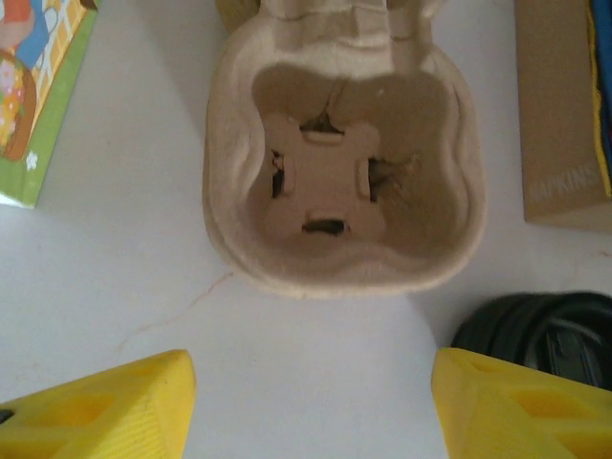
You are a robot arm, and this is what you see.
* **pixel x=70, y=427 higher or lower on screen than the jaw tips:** lower
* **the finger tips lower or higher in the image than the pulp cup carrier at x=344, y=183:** lower
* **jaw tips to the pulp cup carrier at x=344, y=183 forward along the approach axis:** 0.10 m
